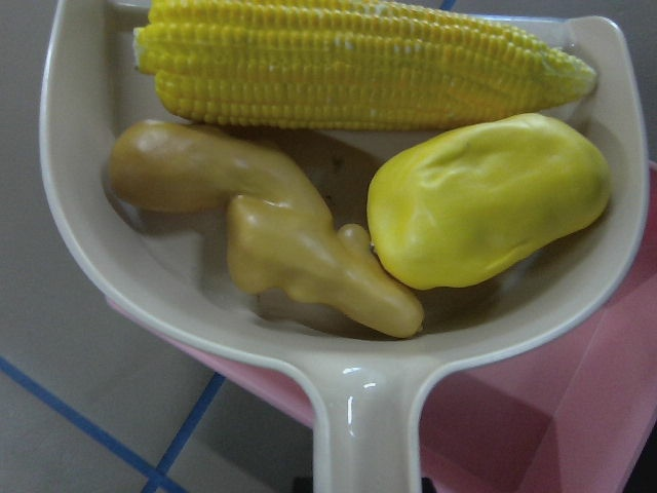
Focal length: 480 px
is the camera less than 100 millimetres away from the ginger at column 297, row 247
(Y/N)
N
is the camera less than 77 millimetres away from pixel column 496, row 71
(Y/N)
N
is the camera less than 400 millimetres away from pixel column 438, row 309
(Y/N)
Y
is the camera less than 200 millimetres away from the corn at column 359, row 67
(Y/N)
Y
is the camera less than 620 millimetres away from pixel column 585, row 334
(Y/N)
Y
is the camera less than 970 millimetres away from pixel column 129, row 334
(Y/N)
Y
